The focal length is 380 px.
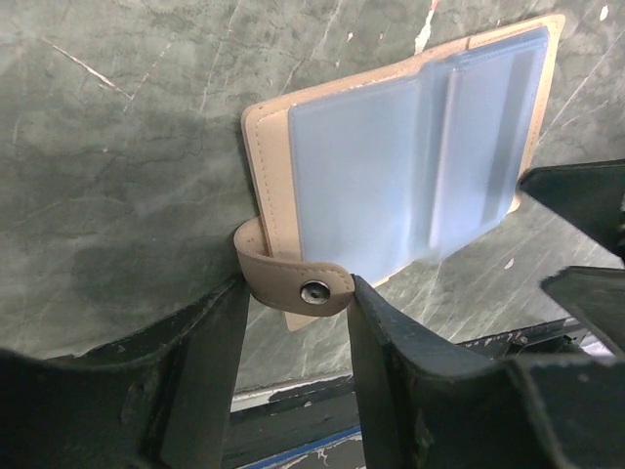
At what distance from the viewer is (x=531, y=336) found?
386mm

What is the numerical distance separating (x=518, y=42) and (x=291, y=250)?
127mm

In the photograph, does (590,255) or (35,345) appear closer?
(35,345)

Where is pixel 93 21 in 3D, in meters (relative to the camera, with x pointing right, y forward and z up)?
(-0.052, 0.089, 0.051)

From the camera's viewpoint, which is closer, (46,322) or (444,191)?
(46,322)

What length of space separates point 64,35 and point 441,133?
0.428 ft

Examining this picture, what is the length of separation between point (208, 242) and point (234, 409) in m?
0.099

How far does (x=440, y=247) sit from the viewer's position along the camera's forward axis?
0.193 meters

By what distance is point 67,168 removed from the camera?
101 mm

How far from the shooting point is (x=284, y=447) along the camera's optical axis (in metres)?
0.232

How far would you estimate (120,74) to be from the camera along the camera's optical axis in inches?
3.83

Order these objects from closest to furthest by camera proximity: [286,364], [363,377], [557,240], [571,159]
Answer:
[363,377], [286,364], [571,159], [557,240]

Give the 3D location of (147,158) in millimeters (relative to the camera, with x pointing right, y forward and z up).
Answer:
(-48, 111, 23)

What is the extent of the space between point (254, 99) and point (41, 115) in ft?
0.186

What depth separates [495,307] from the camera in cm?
30.6

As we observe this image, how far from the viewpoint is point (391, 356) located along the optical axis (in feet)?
0.255

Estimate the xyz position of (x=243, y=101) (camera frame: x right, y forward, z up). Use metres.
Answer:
(-0.021, 0.117, 0.042)

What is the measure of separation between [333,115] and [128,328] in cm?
10.3

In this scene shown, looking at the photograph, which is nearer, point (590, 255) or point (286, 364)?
point (286, 364)

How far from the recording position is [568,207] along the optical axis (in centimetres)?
21.1

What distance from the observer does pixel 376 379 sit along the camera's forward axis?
8.7 cm

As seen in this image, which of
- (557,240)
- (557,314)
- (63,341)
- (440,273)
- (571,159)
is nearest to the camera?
(63,341)

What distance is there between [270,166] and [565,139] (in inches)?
8.20
